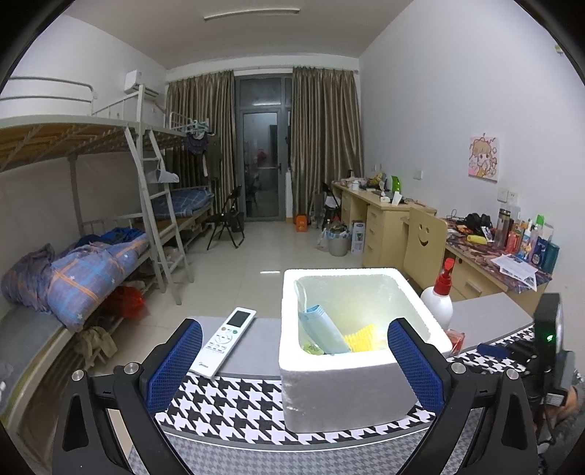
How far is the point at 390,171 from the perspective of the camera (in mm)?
2566

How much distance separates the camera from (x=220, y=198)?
357.0 centimetres

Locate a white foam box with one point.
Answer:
(351,376)

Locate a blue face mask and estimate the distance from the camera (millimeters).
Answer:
(322, 329), 299 millimeters

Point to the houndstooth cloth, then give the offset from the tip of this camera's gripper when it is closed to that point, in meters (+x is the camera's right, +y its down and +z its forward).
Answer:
[234, 406], offset (-0.089, 0.194, 0.144)

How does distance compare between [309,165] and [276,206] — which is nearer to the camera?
[309,165]

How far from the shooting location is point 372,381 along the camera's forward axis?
18.1 cm

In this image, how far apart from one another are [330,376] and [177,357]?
13.8cm

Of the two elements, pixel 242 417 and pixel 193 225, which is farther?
pixel 193 225

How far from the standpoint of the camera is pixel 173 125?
2.976 meters

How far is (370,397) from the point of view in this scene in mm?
195

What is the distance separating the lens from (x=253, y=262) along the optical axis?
246.7 cm

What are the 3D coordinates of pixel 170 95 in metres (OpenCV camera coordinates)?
(-2.188, -2.807, 2.796)

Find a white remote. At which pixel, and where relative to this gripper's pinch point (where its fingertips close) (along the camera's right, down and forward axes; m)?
[229, 342], offset (-0.119, 0.127, 0.250)

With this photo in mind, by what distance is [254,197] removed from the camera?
3847mm

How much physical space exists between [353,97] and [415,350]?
4.125 m

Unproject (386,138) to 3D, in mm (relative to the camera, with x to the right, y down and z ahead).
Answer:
(1232, -1550, 2542)

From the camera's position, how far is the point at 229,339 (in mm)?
384

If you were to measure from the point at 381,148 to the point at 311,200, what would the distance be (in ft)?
4.743

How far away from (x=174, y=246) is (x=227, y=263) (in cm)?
69.4

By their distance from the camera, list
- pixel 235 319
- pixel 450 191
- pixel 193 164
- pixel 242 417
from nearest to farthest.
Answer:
pixel 242 417 → pixel 235 319 → pixel 450 191 → pixel 193 164
